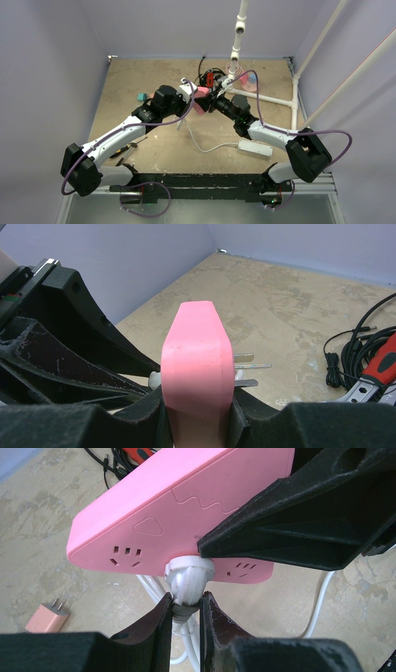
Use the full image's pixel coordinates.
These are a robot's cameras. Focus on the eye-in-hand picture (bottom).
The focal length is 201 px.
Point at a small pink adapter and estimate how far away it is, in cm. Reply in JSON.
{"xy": [47, 618], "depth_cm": 30.7}
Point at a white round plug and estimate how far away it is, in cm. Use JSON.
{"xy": [189, 576], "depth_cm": 12.4}
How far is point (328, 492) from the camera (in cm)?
7.8
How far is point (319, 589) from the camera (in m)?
0.318
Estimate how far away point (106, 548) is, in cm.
11.3
